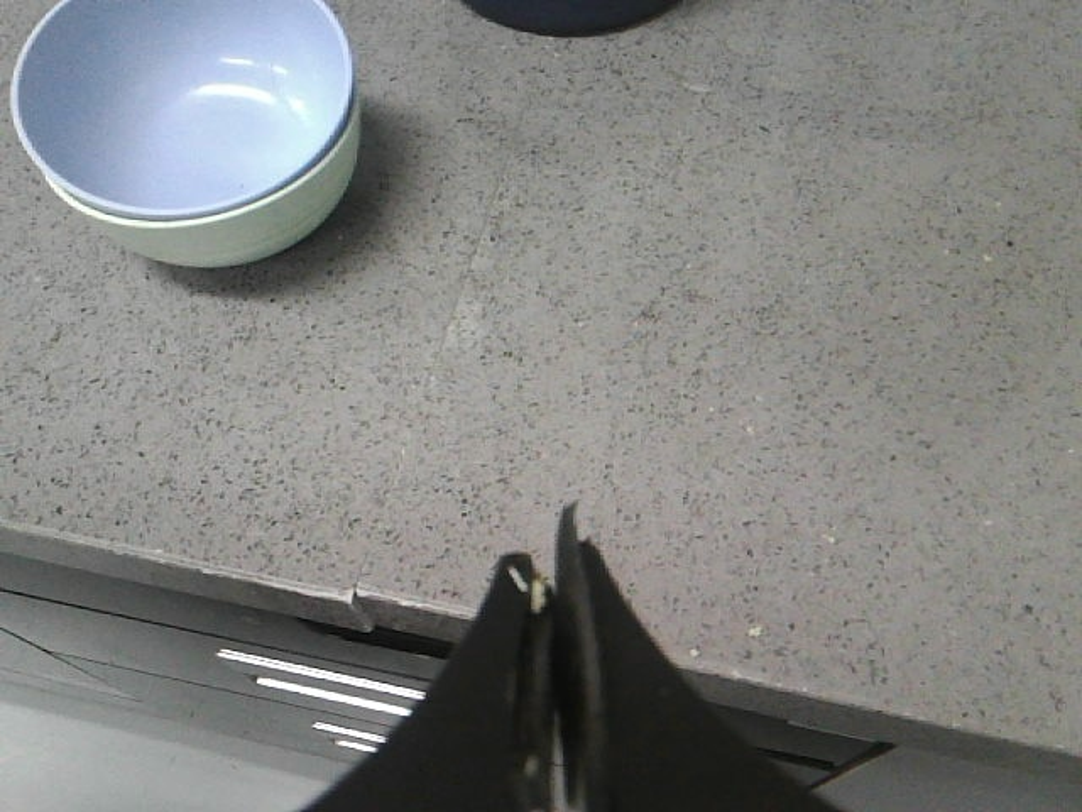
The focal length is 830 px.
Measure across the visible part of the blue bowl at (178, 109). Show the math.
Actual size ≈ 13.4 cm
Edges: (12, 109), (349, 109)
Apparent size = 349 - 12 = 337 px
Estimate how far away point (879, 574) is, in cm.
28.5
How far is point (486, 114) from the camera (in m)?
0.42
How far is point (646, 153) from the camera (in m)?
0.40
